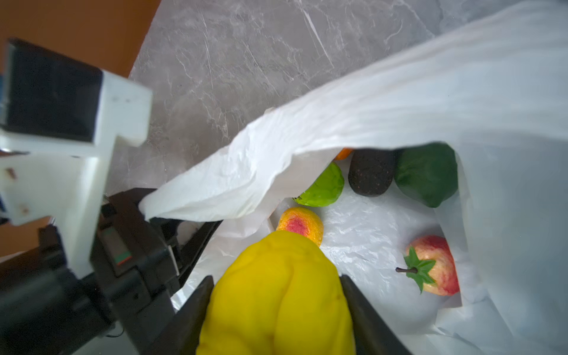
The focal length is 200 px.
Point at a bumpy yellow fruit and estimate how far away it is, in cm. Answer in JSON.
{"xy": [277, 314], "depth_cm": 7.1}
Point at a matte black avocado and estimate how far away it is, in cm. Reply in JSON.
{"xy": [370, 175], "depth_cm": 23.9}
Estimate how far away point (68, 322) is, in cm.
9.5
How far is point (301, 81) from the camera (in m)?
0.348
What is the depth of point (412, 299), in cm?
24.7
